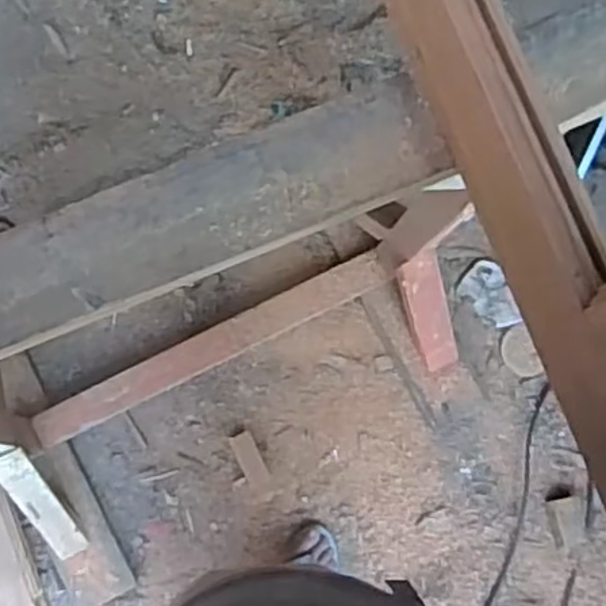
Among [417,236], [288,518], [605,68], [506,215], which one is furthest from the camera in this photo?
[288,518]

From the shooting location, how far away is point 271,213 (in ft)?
2.08

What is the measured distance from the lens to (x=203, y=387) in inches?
56.64

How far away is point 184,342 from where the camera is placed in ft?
4.71

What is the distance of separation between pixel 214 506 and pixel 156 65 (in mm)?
826

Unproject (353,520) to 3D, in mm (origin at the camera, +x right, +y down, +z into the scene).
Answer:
(86, 386, 1454)

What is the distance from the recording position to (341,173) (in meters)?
0.64

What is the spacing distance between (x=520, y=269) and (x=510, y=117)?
111 mm

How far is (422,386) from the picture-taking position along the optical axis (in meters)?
1.46

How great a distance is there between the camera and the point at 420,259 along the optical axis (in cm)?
131.4

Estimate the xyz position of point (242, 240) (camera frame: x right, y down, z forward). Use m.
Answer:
(-0.047, -0.047, 0.626)

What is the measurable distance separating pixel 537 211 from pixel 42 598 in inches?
43.98

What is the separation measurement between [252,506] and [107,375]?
351mm

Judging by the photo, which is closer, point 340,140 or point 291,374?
point 340,140

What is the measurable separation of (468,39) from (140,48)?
111.9cm

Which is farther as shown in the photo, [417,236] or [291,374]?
[291,374]

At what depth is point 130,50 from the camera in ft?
5.10

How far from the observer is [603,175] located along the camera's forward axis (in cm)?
166.5

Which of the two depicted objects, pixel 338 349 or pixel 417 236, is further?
pixel 338 349

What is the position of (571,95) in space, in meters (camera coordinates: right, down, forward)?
(0.205, -0.159, 0.666)

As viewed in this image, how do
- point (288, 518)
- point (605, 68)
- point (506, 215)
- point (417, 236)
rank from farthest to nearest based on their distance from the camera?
point (288, 518)
point (417, 236)
point (605, 68)
point (506, 215)

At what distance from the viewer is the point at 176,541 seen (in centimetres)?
139.8

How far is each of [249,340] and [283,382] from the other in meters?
0.10
